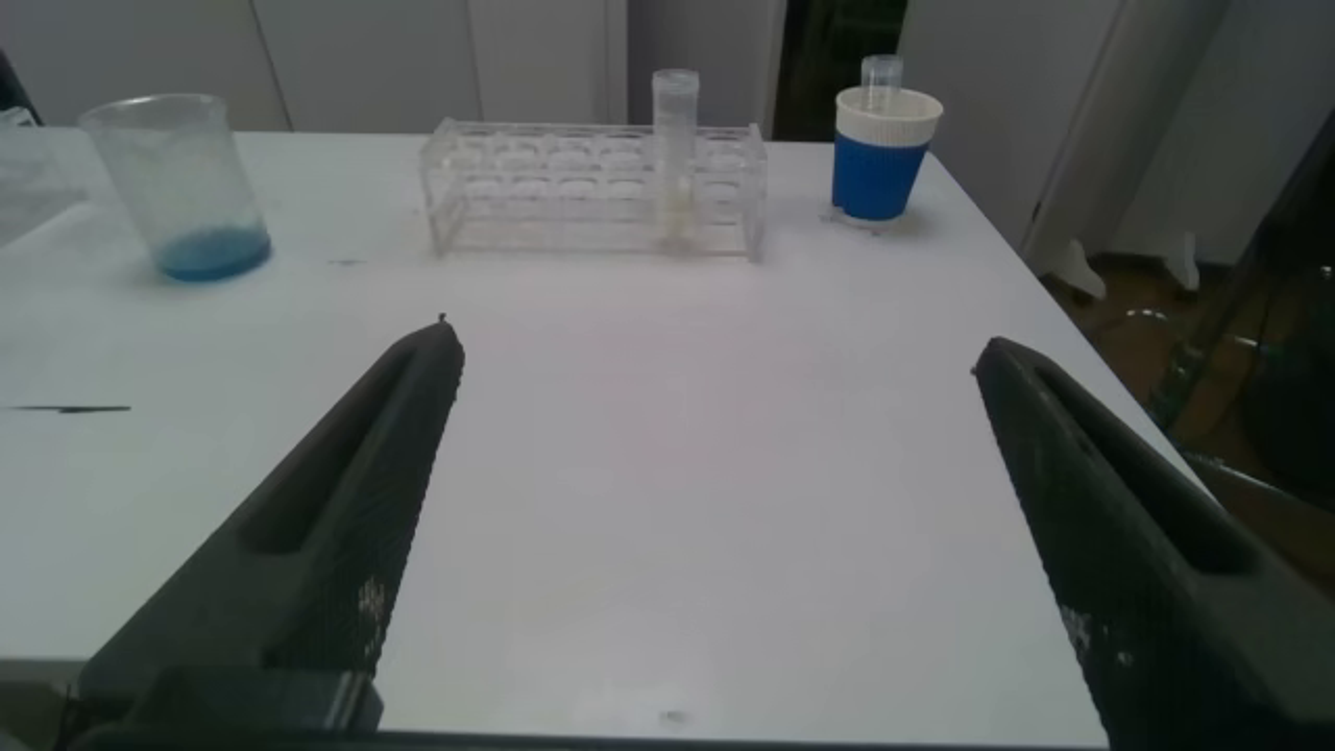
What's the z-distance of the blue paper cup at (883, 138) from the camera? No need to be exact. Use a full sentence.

Relative to the camera, the blue paper cup at (883, 138) sits at a depth of 49 cm.

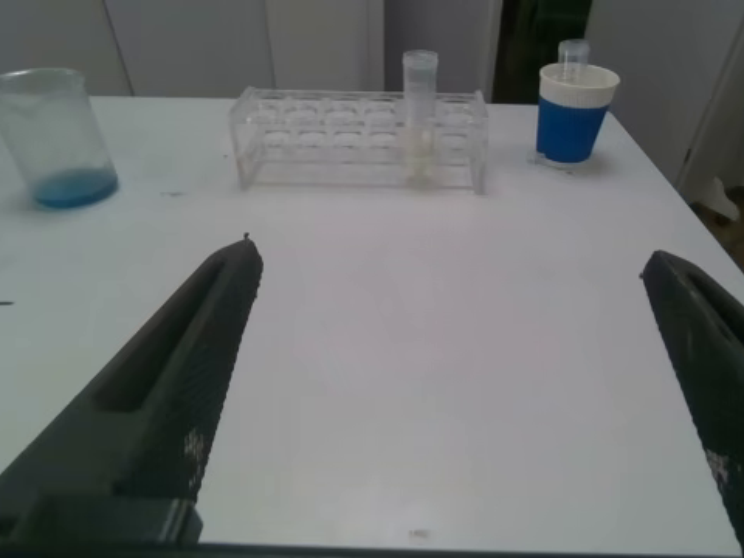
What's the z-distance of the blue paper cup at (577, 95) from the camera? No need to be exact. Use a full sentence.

Relative to the camera, the blue paper cup at (577, 95) sits at a depth of 48 cm.

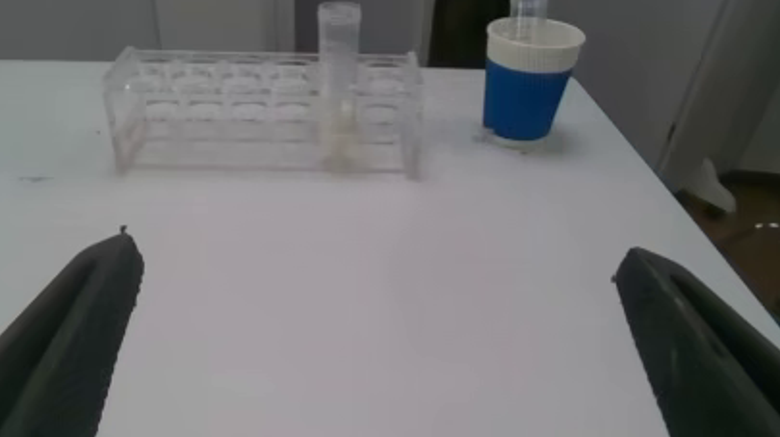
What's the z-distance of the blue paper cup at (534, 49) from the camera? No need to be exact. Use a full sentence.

Relative to the camera, the blue paper cup at (534, 49) sits at a depth of 48 cm.

